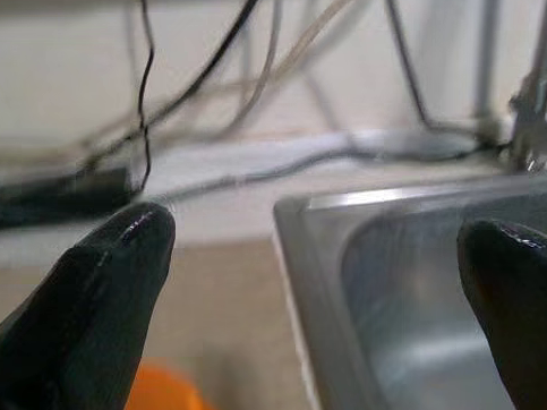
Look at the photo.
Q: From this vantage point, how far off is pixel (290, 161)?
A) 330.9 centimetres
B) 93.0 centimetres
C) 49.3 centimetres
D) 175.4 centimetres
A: C
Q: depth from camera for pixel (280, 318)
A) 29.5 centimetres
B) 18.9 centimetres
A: A
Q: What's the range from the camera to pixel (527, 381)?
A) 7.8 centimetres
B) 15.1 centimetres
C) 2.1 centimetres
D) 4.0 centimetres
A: A
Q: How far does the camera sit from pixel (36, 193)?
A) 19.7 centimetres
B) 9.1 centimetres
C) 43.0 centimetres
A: C
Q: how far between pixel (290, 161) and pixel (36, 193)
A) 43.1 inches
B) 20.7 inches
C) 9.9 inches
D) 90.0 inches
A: C
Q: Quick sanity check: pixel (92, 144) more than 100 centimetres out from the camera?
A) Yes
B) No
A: B
